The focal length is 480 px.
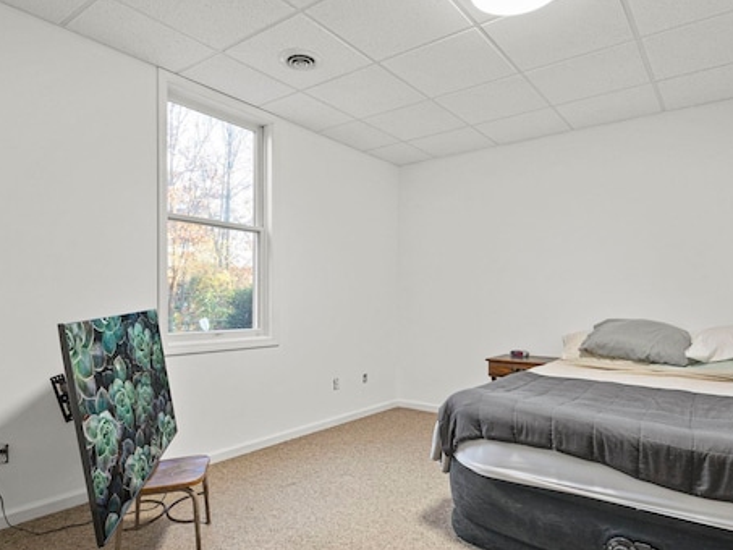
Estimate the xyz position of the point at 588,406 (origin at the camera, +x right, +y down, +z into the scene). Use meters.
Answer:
(0.95, 0.57, 2.02)

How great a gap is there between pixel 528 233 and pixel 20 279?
12.2 feet

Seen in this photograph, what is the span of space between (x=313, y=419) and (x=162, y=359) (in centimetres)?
182

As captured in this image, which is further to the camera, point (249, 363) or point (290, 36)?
point (249, 363)

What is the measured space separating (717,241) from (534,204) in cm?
137

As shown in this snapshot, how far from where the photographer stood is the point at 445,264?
475 centimetres

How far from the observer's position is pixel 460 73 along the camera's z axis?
3060 mm

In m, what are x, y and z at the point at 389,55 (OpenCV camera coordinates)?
(0.13, -1.27, 2.85)

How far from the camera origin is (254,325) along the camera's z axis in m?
3.72

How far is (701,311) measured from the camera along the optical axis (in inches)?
135

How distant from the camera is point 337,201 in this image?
437 cm

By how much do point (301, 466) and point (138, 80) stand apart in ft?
8.65

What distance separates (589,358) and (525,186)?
169 cm

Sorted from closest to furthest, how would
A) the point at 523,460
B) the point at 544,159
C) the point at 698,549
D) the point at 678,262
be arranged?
the point at 698,549 → the point at 523,460 → the point at 678,262 → the point at 544,159

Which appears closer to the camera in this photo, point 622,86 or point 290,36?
point 290,36

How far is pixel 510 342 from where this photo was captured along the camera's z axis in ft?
14.2

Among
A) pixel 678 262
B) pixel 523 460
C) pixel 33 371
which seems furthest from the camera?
pixel 678 262

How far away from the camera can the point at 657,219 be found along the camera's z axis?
145 inches

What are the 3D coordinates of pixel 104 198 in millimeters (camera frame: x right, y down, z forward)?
(-1496, -433, 2765)

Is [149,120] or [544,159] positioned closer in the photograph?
[149,120]

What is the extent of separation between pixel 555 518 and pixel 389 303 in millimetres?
3235

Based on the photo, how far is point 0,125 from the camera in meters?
2.38

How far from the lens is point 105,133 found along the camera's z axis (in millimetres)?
2793
